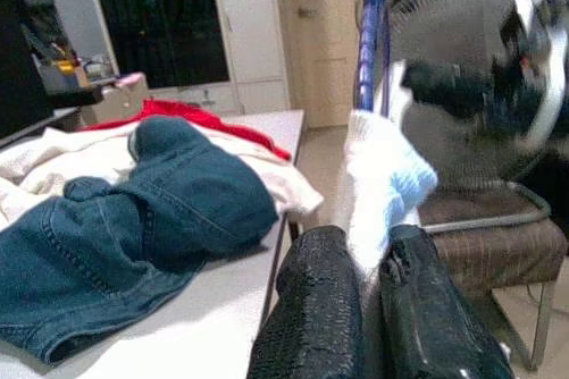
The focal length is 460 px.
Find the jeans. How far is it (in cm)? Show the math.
Position in the image: (115, 237)
Edges: (0, 338), (236, 155)
Apparent size = √((236 − 0)² + (338 − 155)²) = 299 px
True size ≈ 28.2 cm
Distance from the camera = focal length × true size / apparent size = 460 × 28.2 / 299 = 43.4 cm
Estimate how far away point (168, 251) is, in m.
0.47
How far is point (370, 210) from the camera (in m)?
0.09
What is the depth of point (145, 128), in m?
0.57
